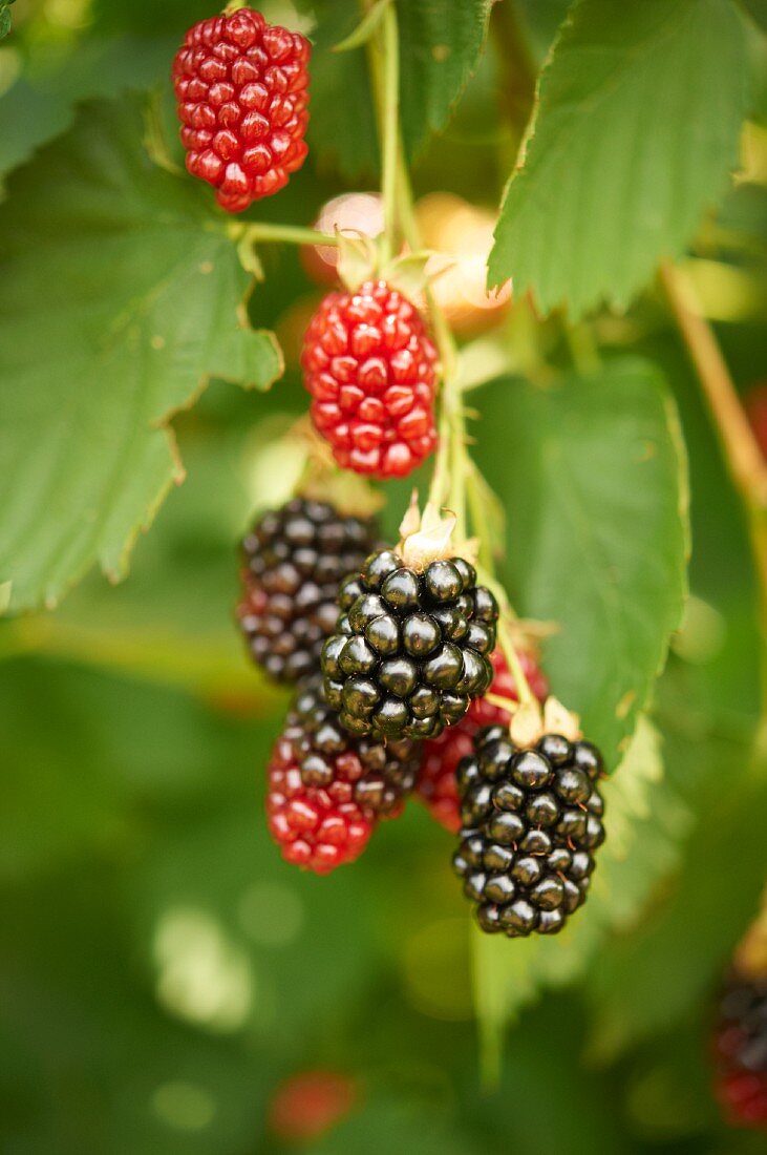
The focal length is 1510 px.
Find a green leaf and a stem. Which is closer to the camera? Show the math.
Green leaf: pixel (595, 531), depth ≈ 22.2 cm
Stem: pixel (279, 233), depth ≈ 20.1 cm
Comparison: 20.1 < 22.2
Answer: stem
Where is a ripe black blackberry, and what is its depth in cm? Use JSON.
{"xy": [527, 830], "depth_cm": 18.2}
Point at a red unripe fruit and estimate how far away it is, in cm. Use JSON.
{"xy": [242, 105], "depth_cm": 18.2}
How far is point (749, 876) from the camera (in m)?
0.278
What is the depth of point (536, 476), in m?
0.237
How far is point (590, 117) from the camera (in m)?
0.203
